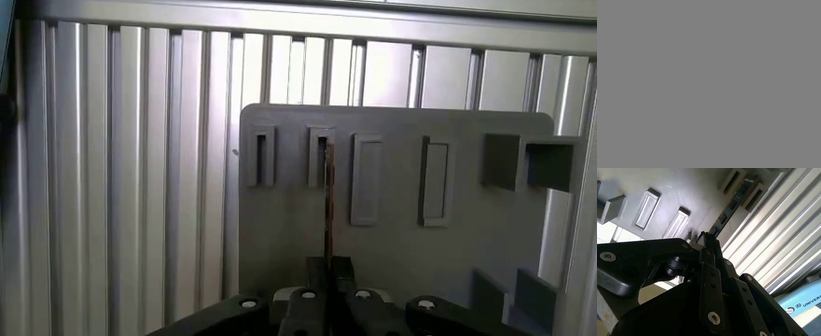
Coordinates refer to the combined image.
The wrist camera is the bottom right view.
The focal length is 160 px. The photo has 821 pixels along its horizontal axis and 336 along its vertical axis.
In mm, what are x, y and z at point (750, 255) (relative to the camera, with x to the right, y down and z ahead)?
(72, 6, 272)

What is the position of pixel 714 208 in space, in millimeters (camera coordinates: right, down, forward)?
(8, -63, 222)

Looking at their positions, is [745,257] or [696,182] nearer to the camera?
[696,182]

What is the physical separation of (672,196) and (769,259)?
7.66 inches

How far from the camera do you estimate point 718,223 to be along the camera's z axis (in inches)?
6.35

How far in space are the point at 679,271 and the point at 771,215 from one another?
188mm

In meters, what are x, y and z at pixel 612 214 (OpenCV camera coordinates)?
(-0.128, -0.050, 0.200)

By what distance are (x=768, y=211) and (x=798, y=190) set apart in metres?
0.05

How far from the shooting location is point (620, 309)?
6.1cm

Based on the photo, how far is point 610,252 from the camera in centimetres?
7.2

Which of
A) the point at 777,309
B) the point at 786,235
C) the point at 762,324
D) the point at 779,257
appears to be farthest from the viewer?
the point at 779,257

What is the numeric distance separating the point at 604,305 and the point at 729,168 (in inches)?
7.89

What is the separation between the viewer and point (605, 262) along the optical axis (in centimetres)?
6.6

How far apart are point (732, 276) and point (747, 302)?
0.085 feet

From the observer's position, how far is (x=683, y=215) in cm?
21.4

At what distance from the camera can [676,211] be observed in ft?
0.72

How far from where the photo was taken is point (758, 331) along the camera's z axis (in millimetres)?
65

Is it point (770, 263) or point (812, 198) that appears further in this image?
point (770, 263)

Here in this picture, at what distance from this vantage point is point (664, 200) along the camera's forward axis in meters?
0.21

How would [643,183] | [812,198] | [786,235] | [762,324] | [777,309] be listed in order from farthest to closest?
1. [786,235]
2. [812,198]
3. [643,183]
4. [777,309]
5. [762,324]

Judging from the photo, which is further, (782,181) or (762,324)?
(782,181)

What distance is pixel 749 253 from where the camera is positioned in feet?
0.89

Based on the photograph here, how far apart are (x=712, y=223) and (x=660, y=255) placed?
153mm
